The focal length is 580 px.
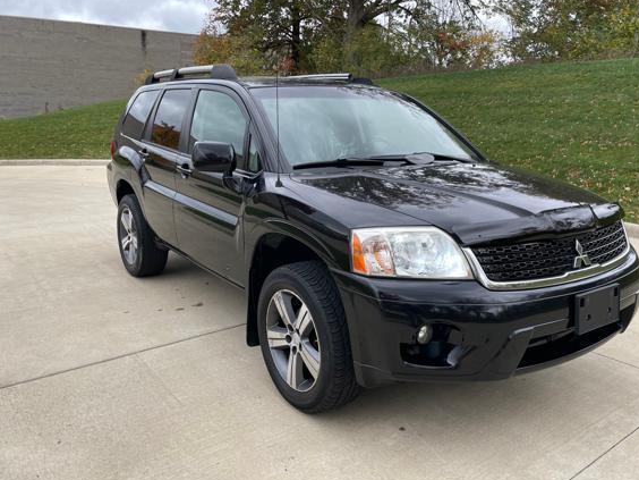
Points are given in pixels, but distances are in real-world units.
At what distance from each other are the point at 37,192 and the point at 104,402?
798cm

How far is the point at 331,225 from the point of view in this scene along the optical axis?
259 cm

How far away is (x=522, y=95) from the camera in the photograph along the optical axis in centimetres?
1329

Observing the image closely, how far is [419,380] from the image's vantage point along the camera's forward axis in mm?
2454

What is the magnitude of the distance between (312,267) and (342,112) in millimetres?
1289

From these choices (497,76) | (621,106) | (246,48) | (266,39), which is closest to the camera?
(621,106)

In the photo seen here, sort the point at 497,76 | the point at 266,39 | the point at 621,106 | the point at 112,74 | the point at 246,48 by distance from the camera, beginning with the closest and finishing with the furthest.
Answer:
the point at 621,106
the point at 497,76
the point at 246,48
the point at 266,39
the point at 112,74

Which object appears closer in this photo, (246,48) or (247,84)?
(247,84)

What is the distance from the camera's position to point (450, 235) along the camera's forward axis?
7.93 ft

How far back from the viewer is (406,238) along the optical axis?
244cm

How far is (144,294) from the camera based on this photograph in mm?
4801

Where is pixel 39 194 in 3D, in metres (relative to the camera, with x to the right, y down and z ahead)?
(-4.67, -0.76, 9.77)

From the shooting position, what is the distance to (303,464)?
2.58 meters

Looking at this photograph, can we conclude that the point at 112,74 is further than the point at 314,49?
Yes

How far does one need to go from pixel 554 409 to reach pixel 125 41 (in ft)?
115

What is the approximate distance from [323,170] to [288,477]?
5.11 feet

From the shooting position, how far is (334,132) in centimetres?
353

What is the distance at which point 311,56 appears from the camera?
21.0m

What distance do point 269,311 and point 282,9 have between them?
22.1 meters

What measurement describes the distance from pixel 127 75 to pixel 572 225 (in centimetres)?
3462

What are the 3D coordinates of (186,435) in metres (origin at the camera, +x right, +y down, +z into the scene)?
(-0.63, 0.93, 2.79)

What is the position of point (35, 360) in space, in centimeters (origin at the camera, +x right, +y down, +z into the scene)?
(-173, 73, 360)

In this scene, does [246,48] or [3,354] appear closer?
[3,354]
